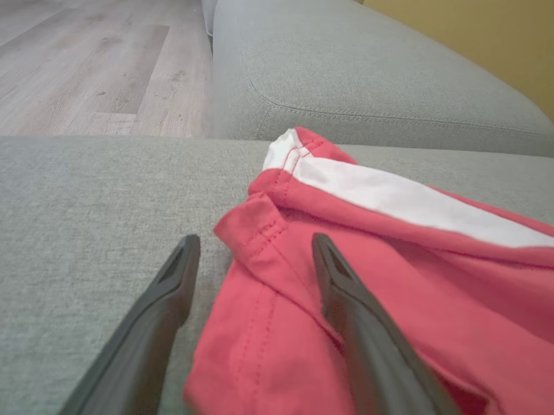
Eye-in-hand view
Question: Say the depth of the spot at column 41, row 197. Measure in mm. Return JSON.
Answer: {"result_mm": 127}

Question: The spot at column 536, row 91 is how far from the spot at column 327, row 264 in mm? Return JSON.
Answer: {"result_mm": 737}

Question: Is the spot at column 489, row 249 nearer to the point the photo was taken from than the spot at column 327, row 264? Return JSON.
Answer: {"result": false}

Question: how far between the spot at column 446, row 33 and the spot at column 380, row 65
Measure in mm. Return JSON.
Answer: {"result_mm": 529}

Question: Find the real distance, not the image one, between the spot at column 348, row 272 and the spot at column 489, row 249. Measure in mm. Return JSON.
Answer: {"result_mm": 68}

Question: Which of the two, the spot at column 446, row 33 or the spot at column 380, row 65, is further from the camera? Return JSON.
Answer: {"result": "spot at column 446, row 33"}

Question: Tell me the distance between the camera and the spot at column 536, row 91. Measure in mm. Return JSON.
Answer: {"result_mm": 578}

Question: Distance of the spot at column 348, row 272 from the lens in mm? Return JSON.
Answer: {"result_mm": 86}

